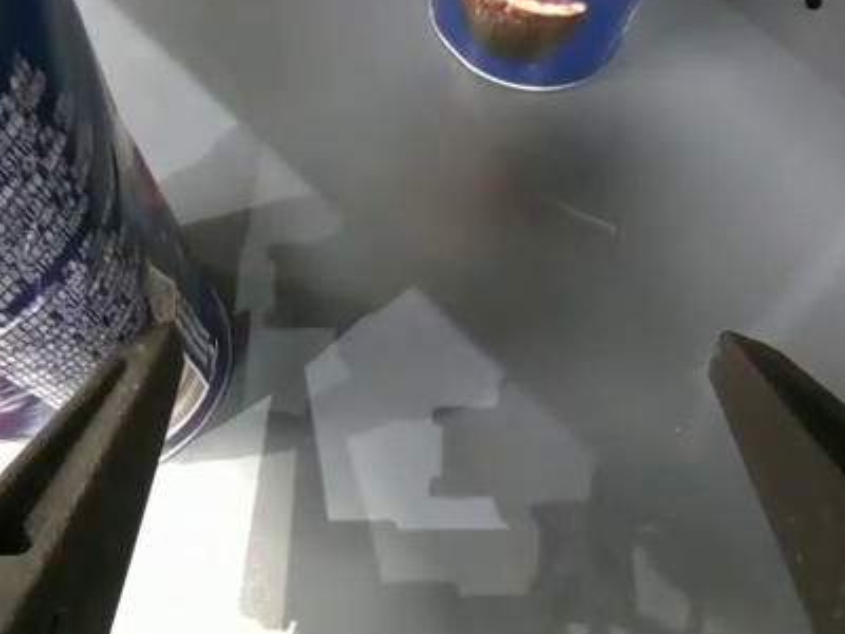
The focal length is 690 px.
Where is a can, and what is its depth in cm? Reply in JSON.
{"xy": [535, 39], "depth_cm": 21.3}
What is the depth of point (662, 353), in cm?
21.0
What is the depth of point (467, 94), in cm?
23.7
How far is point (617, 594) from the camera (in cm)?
18.4
